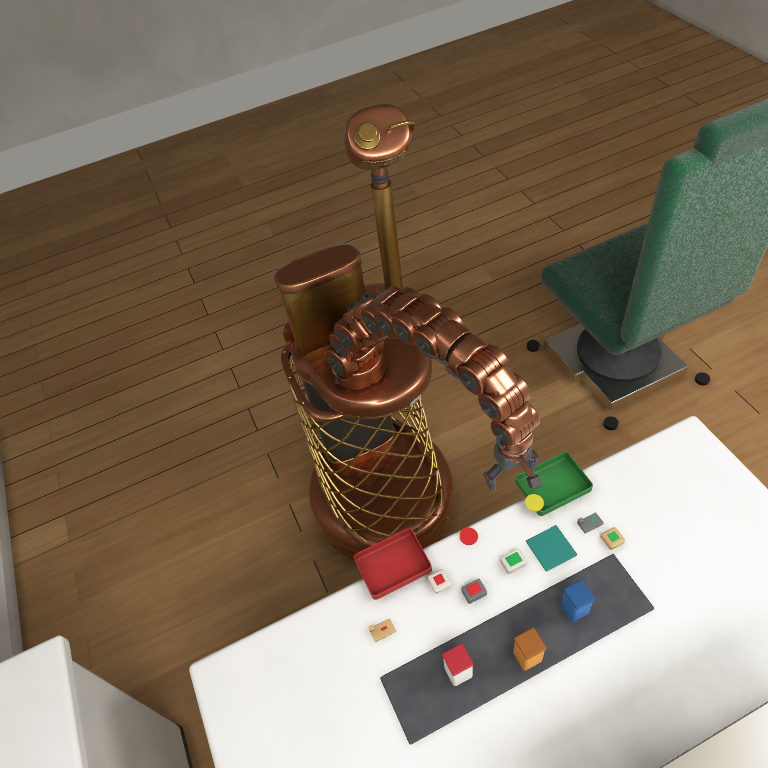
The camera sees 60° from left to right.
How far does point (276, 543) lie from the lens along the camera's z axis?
8.724ft

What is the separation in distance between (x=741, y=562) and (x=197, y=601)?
188.2 cm

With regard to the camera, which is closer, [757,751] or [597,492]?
[757,751]

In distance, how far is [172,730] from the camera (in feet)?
7.040

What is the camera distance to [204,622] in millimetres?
2491

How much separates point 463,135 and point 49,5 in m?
2.798

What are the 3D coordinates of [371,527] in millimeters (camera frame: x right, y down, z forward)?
(-46, 525, 2439)

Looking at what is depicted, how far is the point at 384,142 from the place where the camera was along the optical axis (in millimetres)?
1485

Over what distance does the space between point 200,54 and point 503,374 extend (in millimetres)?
4586

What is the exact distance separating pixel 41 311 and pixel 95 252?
19.67 inches

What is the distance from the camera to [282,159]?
433.7cm

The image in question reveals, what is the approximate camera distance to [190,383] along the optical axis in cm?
322.9

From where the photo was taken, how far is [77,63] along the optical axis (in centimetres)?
459.7

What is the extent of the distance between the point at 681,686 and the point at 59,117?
16.939 feet

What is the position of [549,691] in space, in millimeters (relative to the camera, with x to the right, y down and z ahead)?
(354, 657, 1425)

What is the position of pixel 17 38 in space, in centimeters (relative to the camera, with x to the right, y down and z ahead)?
(-239.0, -225.3, 434.9)

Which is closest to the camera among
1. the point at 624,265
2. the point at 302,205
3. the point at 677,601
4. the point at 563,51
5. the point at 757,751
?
the point at 757,751

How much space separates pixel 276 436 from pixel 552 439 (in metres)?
1.204

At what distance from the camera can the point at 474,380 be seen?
1334mm

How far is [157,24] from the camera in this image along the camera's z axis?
4642 mm

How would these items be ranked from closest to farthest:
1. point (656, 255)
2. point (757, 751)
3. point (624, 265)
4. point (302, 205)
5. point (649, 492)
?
point (757, 751) < point (649, 492) < point (656, 255) < point (624, 265) < point (302, 205)

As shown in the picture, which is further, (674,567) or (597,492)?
(597,492)

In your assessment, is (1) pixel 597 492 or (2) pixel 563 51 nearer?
(1) pixel 597 492
